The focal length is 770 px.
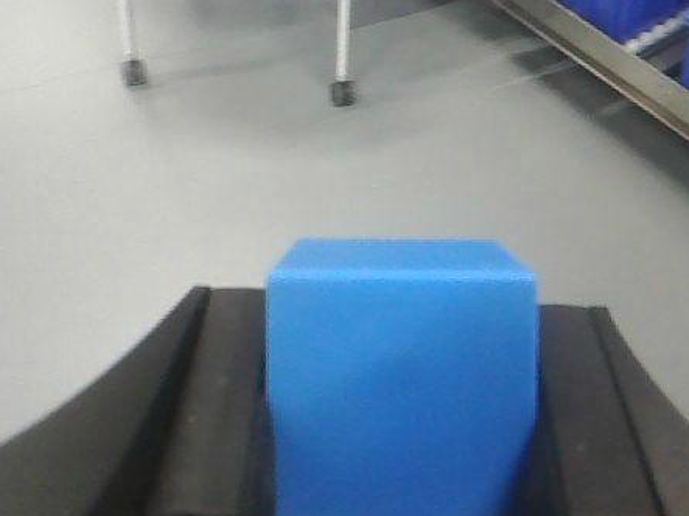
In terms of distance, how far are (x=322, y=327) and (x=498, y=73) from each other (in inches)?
67.51

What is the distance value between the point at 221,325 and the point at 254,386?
0.040 ft

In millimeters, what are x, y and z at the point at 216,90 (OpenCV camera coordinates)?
(-274, -358, 1646)

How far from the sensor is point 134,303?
4.211 feet

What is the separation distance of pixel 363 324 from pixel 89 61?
5.690 feet

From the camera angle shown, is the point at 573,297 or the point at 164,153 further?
the point at 164,153

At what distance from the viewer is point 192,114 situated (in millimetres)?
1591

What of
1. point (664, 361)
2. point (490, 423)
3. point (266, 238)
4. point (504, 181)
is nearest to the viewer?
point (490, 423)

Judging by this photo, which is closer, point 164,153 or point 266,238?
point 266,238

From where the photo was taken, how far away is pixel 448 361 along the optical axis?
0.11 metres

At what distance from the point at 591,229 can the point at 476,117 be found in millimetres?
362

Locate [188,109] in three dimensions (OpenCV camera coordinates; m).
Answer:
(-0.323, -0.309, 1.603)

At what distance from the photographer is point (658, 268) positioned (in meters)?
1.38

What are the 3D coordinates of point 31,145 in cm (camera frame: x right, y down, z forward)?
(-59.8, -21.8, 150.4)

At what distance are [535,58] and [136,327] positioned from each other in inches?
43.08

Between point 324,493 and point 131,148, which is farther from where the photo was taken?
point 131,148

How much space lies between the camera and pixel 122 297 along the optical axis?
1.29m

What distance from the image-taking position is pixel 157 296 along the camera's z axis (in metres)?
1.30

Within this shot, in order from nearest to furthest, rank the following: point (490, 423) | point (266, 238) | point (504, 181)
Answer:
point (490, 423), point (266, 238), point (504, 181)

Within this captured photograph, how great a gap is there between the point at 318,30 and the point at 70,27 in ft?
1.84

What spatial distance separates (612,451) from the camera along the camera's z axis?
0.09 meters

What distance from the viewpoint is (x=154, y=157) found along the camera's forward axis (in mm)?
1502

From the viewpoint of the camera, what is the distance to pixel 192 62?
1703mm
